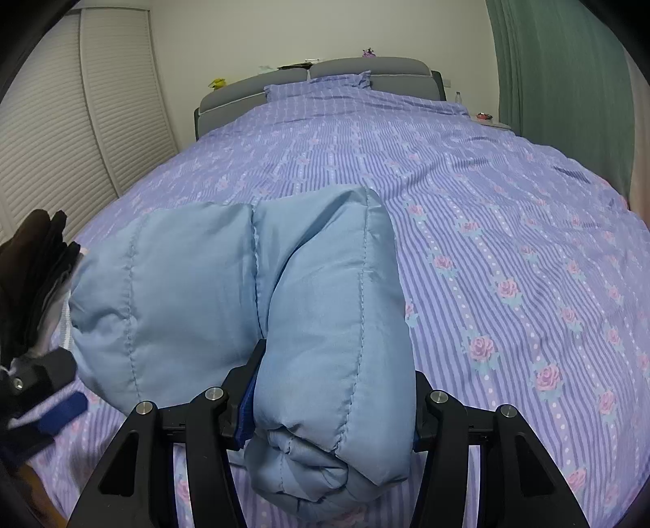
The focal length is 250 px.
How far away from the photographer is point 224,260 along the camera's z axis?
0.376 ft

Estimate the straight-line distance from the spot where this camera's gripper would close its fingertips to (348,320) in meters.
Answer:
0.048

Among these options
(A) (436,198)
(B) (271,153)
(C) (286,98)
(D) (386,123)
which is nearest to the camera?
(A) (436,198)

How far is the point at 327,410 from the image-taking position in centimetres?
6.8

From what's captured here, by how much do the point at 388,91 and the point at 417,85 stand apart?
0.716 ft

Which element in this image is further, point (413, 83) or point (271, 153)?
point (413, 83)

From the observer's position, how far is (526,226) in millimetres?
208

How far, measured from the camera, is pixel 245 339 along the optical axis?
0.358ft

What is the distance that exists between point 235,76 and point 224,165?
1645 millimetres

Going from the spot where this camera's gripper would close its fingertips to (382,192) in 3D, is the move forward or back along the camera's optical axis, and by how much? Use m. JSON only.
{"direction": "forward", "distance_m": 0.149}

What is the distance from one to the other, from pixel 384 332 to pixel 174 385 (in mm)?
98

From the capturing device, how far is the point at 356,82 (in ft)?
3.774

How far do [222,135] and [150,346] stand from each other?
1421mm

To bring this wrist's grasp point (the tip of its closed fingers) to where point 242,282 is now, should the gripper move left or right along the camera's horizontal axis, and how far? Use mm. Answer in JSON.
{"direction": "left", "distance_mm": 42}

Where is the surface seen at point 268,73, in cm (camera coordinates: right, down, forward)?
(-42.8, -145.7, 128.8)

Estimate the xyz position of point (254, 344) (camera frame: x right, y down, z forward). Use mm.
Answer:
(-34, 30, 110)

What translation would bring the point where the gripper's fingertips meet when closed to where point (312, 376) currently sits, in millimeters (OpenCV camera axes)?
(-6, -6, -54)

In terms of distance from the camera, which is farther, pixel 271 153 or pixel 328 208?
pixel 271 153

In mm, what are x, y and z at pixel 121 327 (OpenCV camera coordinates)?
(-98, 23, 86)

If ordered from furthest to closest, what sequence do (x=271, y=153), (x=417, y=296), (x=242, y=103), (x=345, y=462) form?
(x=242, y=103)
(x=271, y=153)
(x=417, y=296)
(x=345, y=462)

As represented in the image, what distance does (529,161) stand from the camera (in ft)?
1.168

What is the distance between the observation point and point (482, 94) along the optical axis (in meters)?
1.296

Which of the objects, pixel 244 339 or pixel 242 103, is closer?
pixel 244 339

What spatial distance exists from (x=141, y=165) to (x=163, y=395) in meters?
2.030

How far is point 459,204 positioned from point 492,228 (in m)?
0.055

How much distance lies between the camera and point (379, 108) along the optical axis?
1.013m

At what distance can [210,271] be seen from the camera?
0.111 metres
